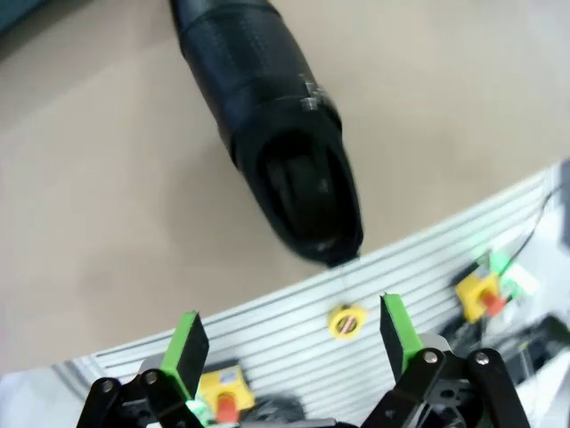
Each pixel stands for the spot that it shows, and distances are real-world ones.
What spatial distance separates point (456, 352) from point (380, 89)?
0.587 m

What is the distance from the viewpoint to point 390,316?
0.119m

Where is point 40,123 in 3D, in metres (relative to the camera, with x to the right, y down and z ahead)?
(-0.236, -0.092, 0.235)

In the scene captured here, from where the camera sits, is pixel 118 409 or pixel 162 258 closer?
pixel 118 409

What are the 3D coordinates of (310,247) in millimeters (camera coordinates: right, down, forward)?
(16, 19, 227)

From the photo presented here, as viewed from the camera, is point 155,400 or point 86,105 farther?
point 86,105

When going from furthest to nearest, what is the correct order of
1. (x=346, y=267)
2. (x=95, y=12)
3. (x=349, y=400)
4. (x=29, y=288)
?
1. (x=349, y=400)
2. (x=346, y=267)
3. (x=29, y=288)
4. (x=95, y=12)

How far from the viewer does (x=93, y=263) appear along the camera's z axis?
29.0 centimetres

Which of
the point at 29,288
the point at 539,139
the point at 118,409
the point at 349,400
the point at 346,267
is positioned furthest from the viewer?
the point at 349,400

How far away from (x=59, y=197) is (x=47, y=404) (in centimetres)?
155.4

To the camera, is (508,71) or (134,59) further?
(508,71)

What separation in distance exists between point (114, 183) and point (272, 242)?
164 millimetres

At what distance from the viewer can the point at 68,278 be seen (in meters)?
0.290

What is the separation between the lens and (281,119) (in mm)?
186

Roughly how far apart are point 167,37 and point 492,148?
36.8cm

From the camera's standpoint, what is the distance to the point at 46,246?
27.4 centimetres

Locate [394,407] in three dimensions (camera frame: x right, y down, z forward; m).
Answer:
(0.029, 0.051, 0.074)

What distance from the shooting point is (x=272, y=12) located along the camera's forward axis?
218mm

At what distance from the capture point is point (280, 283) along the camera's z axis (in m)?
0.334

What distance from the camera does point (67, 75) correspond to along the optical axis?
22.6 cm

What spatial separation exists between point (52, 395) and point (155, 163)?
1.655 metres

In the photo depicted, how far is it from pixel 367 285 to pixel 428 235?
0.441 ft

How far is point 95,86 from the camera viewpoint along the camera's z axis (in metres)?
0.237
